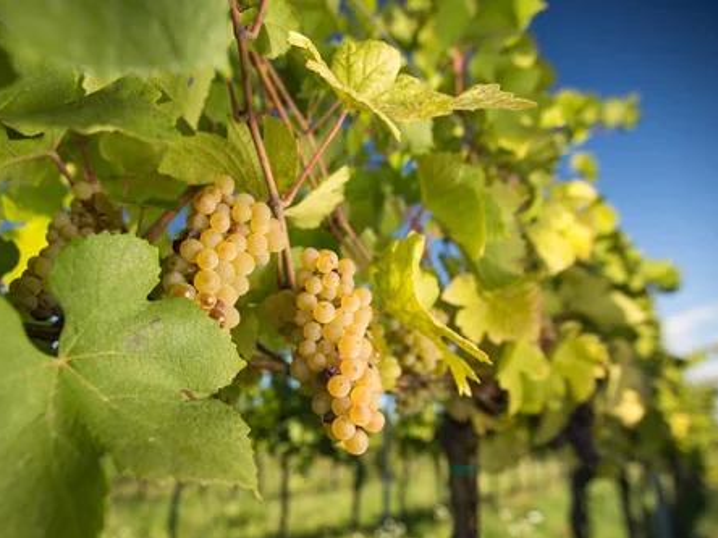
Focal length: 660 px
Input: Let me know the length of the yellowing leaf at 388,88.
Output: 11.4 cm.
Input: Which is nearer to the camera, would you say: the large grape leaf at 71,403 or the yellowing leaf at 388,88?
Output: The large grape leaf.
